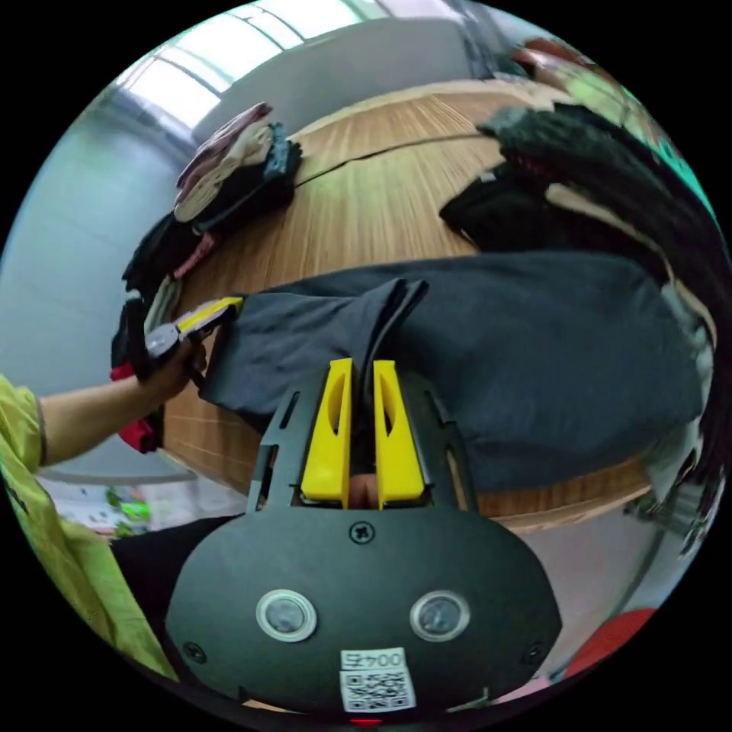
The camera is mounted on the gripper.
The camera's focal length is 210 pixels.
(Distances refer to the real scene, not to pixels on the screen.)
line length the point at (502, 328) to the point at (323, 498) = 9.0 inches
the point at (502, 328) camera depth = 7.9 inches
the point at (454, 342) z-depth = 8.7 inches
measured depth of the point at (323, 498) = 2.4 inches
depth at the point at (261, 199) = 17.1 inches
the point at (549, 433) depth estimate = 6.1 inches
